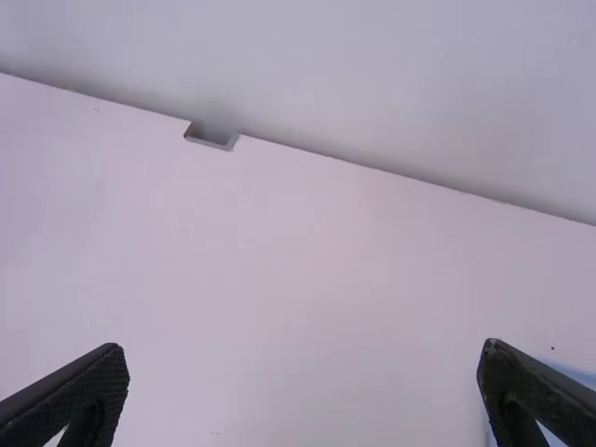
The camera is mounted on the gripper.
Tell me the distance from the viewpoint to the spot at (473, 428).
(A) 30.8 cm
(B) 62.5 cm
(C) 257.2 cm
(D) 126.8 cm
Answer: (A)
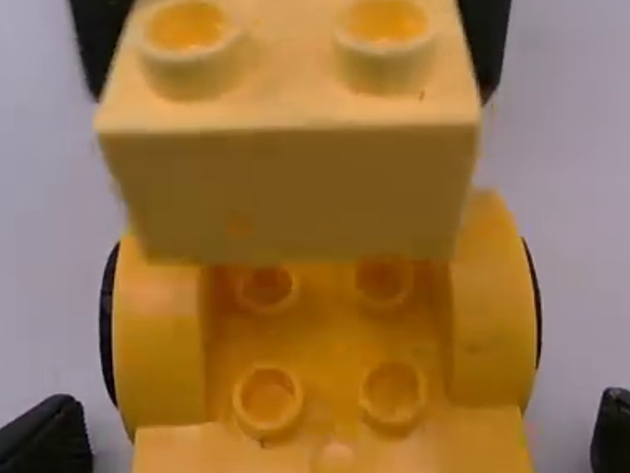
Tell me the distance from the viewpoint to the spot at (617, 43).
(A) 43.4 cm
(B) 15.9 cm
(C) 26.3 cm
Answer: (B)
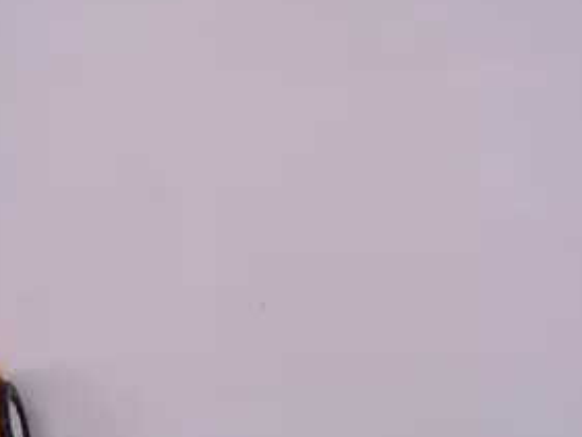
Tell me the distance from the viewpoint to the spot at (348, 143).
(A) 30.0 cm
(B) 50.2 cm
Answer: (A)
